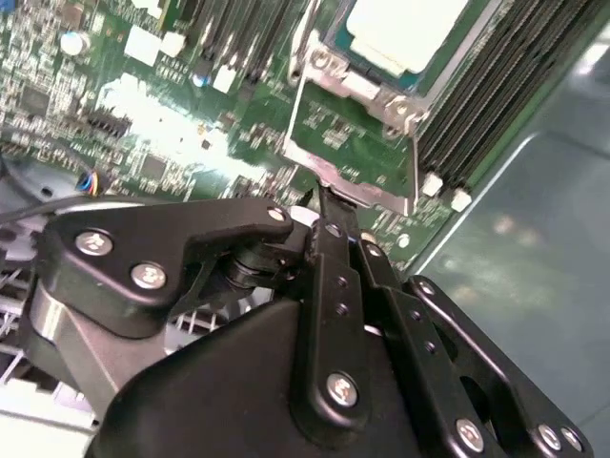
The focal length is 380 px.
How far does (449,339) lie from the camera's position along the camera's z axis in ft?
0.346

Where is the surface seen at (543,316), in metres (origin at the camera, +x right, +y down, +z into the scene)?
(0.100, 0.037, 0.156)

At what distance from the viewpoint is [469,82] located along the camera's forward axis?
18.5 cm

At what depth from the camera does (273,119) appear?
0.617 ft

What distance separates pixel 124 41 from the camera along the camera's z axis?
0.540 feet

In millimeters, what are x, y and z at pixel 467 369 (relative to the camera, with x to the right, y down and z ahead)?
(44, 38, 100)

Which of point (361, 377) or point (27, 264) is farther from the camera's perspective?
point (27, 264)

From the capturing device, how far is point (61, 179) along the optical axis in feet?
0.668

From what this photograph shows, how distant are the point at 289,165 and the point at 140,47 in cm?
8.7

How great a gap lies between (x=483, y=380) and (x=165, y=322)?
3.15 inches

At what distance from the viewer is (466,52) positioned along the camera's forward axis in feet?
0.587

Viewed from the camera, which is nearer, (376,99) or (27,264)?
(376,99)

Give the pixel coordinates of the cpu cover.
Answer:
[381,199]

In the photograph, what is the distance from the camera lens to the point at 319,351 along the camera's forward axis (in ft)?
0.222

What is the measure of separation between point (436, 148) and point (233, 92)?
0.108 m

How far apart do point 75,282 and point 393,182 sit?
17.6 centimetres

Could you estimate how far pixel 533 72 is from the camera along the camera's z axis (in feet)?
0.611

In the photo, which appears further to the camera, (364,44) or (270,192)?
(270,192)
